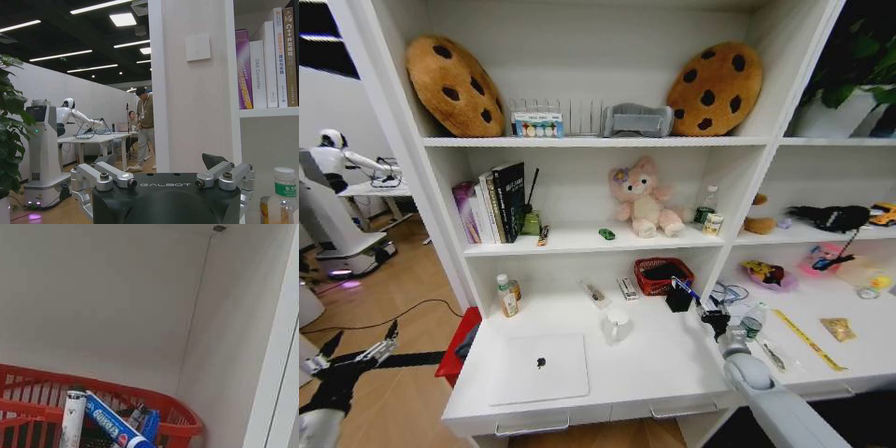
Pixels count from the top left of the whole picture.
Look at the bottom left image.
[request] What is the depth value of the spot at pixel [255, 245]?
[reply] 14.0 in
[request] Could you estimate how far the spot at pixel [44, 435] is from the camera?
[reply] 12.7 in
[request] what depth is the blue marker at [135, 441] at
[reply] 10.1 in
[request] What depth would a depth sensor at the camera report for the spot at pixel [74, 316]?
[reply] 19.6 in
